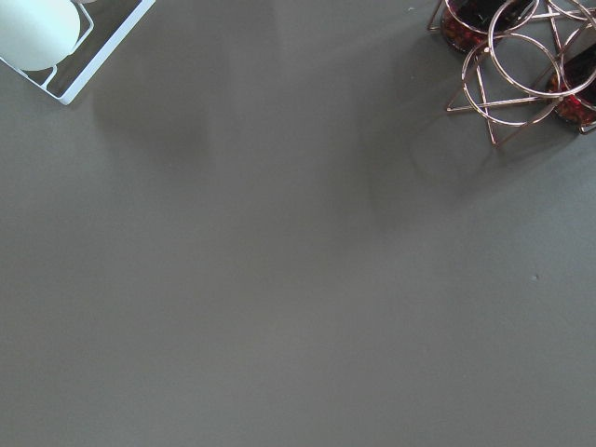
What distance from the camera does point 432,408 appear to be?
15.26 inches

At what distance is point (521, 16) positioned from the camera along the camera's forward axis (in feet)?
1.252

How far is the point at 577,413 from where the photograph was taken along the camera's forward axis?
38.3 centimetres

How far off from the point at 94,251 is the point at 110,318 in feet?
0.218

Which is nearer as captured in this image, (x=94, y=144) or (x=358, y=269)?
(x=358, y=269)

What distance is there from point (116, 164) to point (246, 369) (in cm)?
23.7

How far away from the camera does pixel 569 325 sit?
1.299 ft

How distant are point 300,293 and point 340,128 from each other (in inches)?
6.62

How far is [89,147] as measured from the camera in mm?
435

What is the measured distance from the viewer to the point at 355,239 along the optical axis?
0.414 metres

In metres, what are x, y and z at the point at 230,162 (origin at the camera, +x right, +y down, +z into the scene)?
(-0.067, -0.063, 0.429)

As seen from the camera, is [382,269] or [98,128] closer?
[382,269]

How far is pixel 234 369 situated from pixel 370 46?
34.7 centimetres

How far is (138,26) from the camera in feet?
1.495

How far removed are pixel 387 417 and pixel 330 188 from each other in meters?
0.217

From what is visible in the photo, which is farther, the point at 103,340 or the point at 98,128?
the point at 98,128

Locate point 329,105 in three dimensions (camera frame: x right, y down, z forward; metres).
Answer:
(0.031, -0.121, 0.436)

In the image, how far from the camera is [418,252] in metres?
0.410

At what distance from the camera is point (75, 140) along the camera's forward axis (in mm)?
436

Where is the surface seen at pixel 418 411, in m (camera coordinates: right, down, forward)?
(0.107, 0.166, 0.387)

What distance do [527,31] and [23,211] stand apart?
1.780ft
